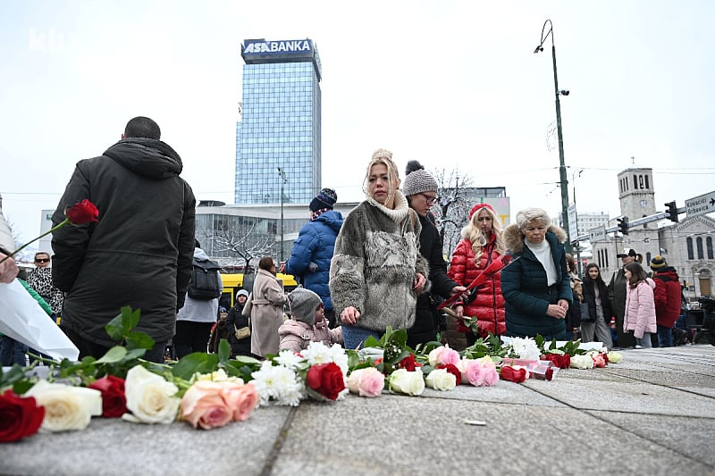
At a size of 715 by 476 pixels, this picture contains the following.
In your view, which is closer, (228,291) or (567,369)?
(567,369)

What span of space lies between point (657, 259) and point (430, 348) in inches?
321

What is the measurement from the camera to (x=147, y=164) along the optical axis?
2.77m

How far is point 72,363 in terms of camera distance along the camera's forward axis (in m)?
1.59

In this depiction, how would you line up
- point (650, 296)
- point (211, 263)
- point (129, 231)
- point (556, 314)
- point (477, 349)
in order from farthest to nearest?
point (650, 296), point (211, 263), point (556, 314), point (477, 349), point (129, 231)

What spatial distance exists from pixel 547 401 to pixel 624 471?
3.18 ft

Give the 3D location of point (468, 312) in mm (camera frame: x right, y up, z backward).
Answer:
(1039, -693, -4832)

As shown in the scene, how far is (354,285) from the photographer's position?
303cm

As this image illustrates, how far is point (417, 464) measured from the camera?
1.20 m

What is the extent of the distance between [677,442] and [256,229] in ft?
210

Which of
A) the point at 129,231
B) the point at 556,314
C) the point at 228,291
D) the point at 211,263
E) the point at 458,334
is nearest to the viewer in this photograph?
the point at 129,231

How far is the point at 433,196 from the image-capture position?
4.12 meters

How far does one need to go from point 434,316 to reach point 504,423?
2294mm

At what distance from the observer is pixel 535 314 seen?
161 inches

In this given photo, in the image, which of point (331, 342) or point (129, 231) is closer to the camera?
point (129, 231)

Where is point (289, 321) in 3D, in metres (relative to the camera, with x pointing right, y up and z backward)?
(-0.61, -0.74, -4.58)

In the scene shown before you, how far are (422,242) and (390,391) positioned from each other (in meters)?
1.97

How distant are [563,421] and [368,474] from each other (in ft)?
3.05

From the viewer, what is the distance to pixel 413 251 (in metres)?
3.39

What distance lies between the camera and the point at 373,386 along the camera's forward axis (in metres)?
1.92

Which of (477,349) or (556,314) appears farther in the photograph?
(556,314)

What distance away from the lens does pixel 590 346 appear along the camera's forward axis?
13.9ft

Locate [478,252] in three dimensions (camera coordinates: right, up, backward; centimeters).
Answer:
(115, -14, -490)
